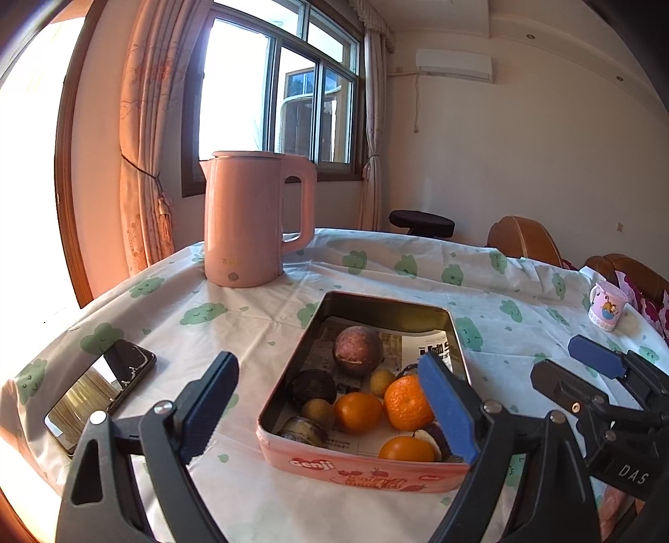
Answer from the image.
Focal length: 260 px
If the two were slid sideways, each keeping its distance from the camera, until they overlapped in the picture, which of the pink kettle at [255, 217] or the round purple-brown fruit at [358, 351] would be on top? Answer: the round purple-brown fruit
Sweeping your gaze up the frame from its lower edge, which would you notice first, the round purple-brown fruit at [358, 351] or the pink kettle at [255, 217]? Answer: the round purple-brown fruit
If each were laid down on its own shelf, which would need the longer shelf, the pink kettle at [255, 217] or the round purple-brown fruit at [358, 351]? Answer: the pink kettle
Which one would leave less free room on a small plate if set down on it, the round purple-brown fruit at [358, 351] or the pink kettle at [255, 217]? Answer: the pink kettle
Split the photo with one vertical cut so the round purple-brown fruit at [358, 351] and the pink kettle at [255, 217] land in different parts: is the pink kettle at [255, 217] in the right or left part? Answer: left
